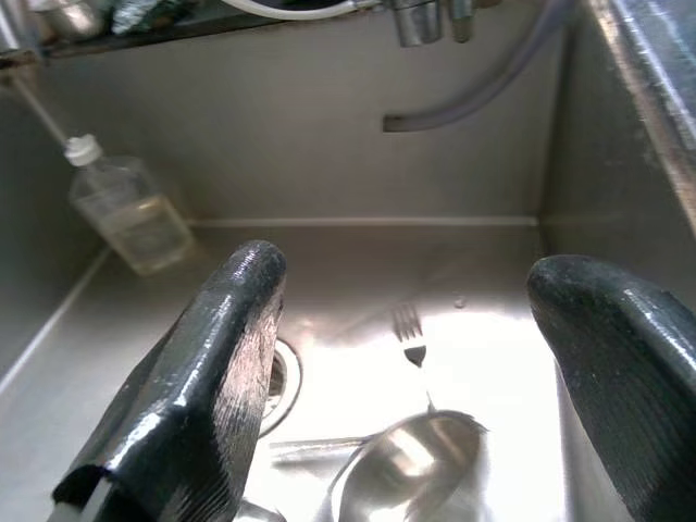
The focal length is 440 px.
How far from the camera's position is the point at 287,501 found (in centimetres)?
31.5

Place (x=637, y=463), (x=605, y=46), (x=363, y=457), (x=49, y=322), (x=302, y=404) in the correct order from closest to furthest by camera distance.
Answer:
1. (x=637, y=463)
2. (x=605, y=46)
3. (x=363, y=457)
4. (x=302, y=404)
5. (x=49, y=322)

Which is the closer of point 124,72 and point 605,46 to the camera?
point 605,46

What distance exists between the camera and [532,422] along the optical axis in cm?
30.9

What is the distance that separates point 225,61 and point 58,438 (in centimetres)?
36.9

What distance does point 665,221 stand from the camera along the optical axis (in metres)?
0.15

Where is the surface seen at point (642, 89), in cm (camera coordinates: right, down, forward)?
(11.8, -6.6, 17.3)

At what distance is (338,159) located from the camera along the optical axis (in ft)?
1.41

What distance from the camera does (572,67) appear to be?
272mm

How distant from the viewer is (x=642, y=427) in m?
0.07

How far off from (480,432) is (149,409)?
304mm

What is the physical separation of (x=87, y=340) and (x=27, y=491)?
144 mm

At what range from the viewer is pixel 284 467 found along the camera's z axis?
33.4 centimetres

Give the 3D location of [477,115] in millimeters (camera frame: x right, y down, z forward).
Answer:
(108, -116, 361)

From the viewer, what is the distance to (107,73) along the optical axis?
41.3 cm

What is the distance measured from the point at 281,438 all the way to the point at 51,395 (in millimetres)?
247

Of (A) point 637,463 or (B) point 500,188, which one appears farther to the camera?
(B) point 500,188
